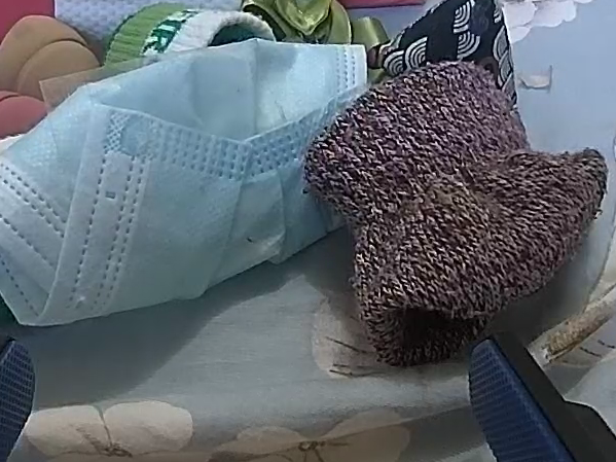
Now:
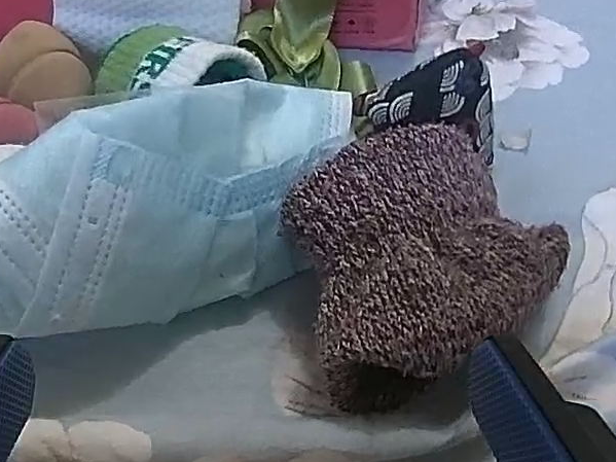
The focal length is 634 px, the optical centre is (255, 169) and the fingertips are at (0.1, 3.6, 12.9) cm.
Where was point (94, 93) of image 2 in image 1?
[100, 67]
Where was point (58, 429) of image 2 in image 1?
[93, 415]
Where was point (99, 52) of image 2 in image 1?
[104, 38]
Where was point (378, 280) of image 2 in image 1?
[414, 221]
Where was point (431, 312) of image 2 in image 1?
[472, 247]
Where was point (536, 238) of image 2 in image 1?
[571, 163]
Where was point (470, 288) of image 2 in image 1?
[510, 220]
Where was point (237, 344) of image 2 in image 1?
[273, 311]
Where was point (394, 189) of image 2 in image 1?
[419, 129]
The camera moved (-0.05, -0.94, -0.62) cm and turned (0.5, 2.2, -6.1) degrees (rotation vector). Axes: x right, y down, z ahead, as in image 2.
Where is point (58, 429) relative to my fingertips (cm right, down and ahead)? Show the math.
Match in image 1: (93, 415)
Lens distortion: too large to triangulate
Depth ≈ 13.1 cm
Right of the camera ≈ -4.5 cm
Down from the camera ≈ 5.9 cm
Offset = (right, down, depth) − fingertips = (-4.5, 5.9, 13.1) − (0.1, 3.6, 12.9) = (-4.6, 2.3, 0.2) cm
Is that point where the fingertips would close? no
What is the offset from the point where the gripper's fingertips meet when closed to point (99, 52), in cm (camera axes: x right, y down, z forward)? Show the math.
Match in image 1: (104, 38)
Lens distortion: small
Corrected for the turn = (104, 38) rotated by (-0.5, -2.2, 6.1) degrees = (93, 26)
Disparity in y = 26 − 52 = -26 px
Pixels from centre = 26 − 169 = -143 px
Depth = (focal length × move down − pixels from centre × move ahead) / disparity = (634 × (-0.94) − (-143) × (-0.62)) / (-26) = (-595.96 − 88.66) / (-26) = -684.62 / (-26) = 26.3 cm
Right of the camera ≈ -6.7 cm
Down from the camera ≈ -5.0 cm
Offset = (right, down, depth) − fingertips = (-6.7, -5.0, 26.3) − (0.1, 3.6, 12.9) = (-6.8, -8.6, 13.4) cm
Is that point where the fingertips would close? no
